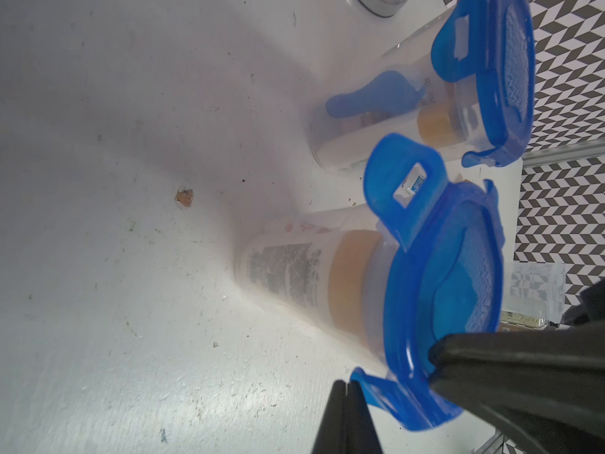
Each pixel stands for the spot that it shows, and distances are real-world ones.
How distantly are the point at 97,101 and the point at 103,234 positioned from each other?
0.065m

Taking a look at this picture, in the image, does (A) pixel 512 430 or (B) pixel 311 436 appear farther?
(B) pixel 311 436

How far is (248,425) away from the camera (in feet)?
0.638

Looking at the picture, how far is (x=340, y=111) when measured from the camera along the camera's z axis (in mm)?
209

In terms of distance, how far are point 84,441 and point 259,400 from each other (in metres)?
0.101

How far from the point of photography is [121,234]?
0.156 metres

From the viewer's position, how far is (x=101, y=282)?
0.150 metres

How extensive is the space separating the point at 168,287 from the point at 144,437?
8.3 cm

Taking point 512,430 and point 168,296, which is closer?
point 512,430

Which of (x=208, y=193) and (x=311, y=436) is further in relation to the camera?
(x=311, y=436)

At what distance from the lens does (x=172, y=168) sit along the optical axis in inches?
6.73

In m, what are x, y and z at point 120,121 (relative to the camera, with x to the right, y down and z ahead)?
(-0.098, -0.053, 0.157)

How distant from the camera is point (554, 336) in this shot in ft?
0.194

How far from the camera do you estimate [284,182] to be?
21.7 centimetres

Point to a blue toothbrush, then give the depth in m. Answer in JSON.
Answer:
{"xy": [373, 99], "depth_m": 0.177}

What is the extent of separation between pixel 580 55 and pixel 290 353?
0.664 m

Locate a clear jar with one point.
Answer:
[375, 311]

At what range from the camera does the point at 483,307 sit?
0.334 ft

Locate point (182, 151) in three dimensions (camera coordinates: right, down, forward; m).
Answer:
(-0.073, -0.043, 0.174)

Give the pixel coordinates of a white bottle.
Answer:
[286, 275]
